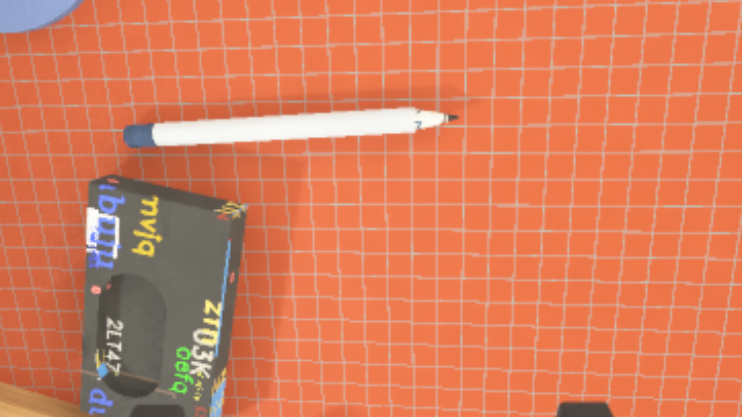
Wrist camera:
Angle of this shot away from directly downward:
16°
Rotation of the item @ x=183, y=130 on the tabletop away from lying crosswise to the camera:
4°
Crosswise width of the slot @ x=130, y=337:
0.027 metres
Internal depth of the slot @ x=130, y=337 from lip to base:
0.005 metres
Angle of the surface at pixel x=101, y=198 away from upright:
89°
